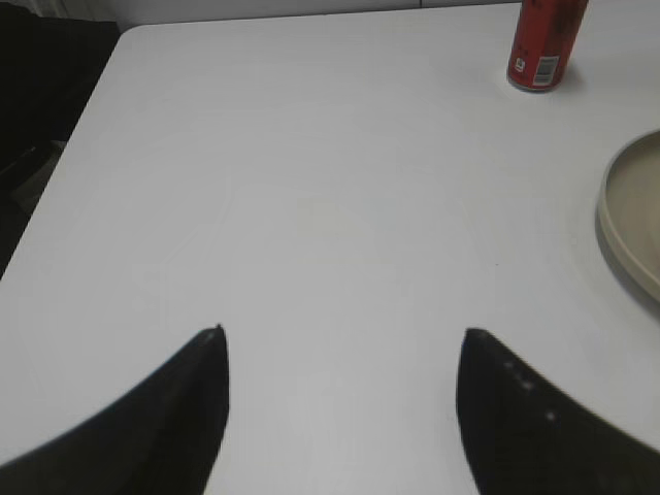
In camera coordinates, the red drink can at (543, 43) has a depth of 49.4 cm.
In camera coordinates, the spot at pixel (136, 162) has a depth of 49.8 cm.
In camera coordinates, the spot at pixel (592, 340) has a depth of 35.4 cm.
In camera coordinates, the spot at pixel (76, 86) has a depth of 85.6 cm.
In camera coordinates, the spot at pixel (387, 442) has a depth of 31.7 cm.
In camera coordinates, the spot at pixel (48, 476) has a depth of 6.3 cm.
